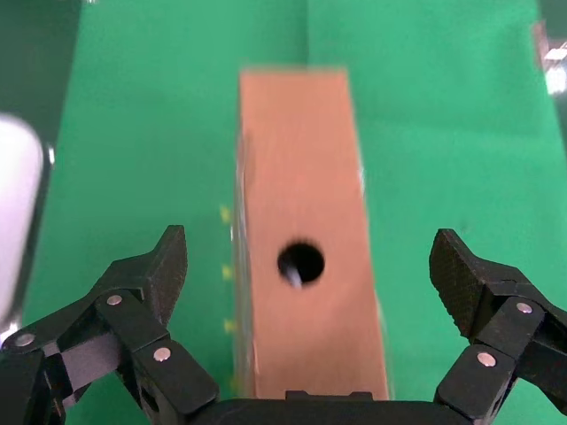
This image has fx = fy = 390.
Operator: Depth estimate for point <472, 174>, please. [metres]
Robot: about 0.463 m
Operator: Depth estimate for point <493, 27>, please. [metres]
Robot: about 0.531 m
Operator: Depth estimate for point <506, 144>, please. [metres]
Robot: about 0.477 m
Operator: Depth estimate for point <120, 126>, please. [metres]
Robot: about 0.439 m
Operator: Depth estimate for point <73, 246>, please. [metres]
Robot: about 0.400 m
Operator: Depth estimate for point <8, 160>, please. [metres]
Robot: about 0.419 m
